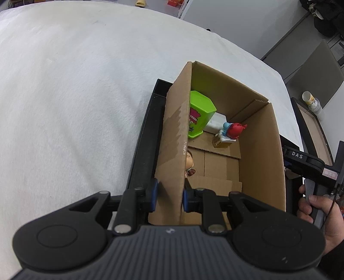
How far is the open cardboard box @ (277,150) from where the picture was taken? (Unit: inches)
7.4 in.

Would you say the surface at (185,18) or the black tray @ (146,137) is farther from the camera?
The surface at (185,18).

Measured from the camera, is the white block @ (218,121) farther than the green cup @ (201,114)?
Yep.

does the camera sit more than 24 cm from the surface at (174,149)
Nope.

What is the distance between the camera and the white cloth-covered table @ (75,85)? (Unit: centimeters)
21.9 cm.

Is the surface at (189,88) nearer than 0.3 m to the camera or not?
Yep.

